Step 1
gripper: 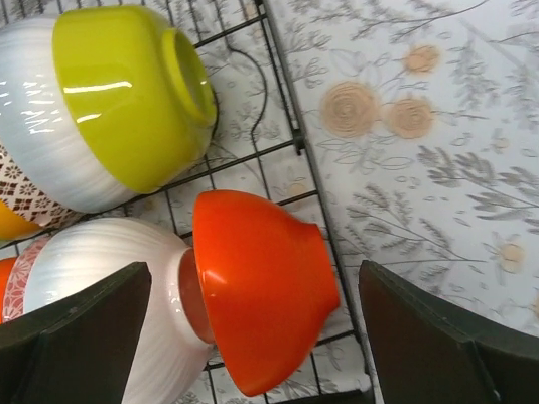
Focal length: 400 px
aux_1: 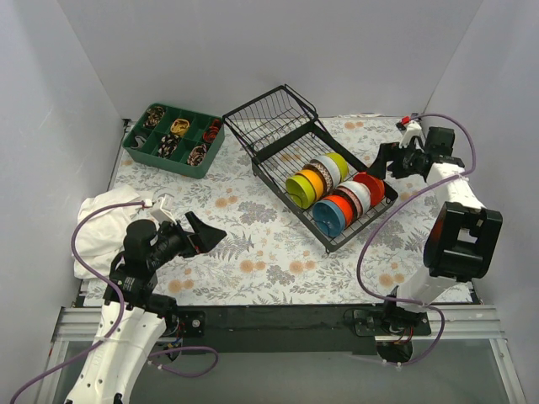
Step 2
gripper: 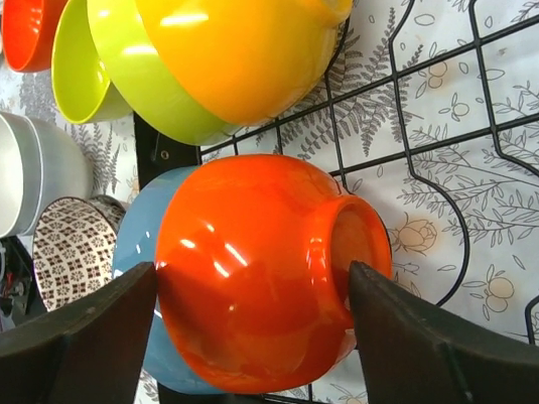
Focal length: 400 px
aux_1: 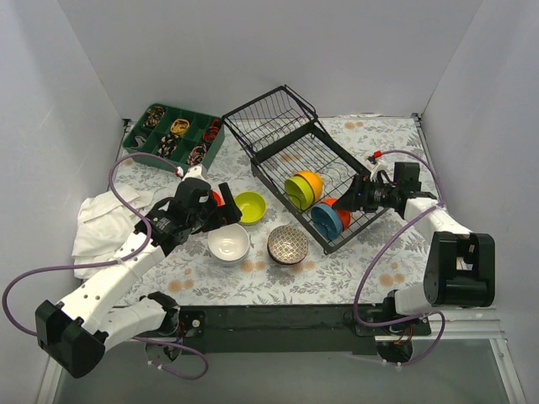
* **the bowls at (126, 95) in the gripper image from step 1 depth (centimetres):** 20
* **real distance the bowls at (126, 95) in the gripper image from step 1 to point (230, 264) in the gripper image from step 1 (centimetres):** 10
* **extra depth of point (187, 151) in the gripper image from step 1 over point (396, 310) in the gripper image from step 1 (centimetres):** 12
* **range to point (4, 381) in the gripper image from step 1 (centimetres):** 6
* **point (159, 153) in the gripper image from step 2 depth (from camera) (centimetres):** 24
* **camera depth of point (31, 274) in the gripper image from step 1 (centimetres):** 19
